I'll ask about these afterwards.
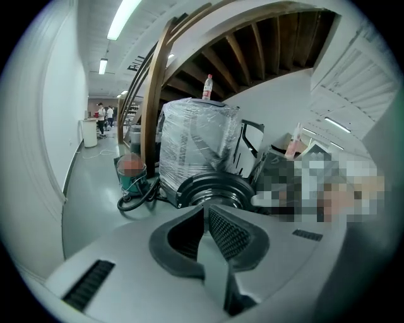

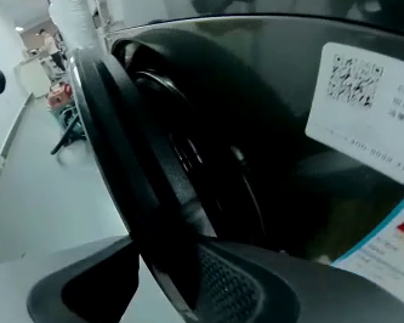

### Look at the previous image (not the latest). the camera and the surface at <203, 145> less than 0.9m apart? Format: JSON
{"result": true}

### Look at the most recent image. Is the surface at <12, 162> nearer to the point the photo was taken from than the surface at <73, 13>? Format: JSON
{"result": false}

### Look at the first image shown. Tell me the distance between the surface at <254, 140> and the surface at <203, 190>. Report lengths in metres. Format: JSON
{"result_m": 1.16}

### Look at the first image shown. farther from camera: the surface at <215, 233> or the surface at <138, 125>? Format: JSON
{"result": "surface at <138, 125>"}

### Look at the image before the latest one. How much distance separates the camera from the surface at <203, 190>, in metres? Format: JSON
{"result_m": 0.49}

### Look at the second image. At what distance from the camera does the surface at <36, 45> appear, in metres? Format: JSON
{"result_m": 3.13}

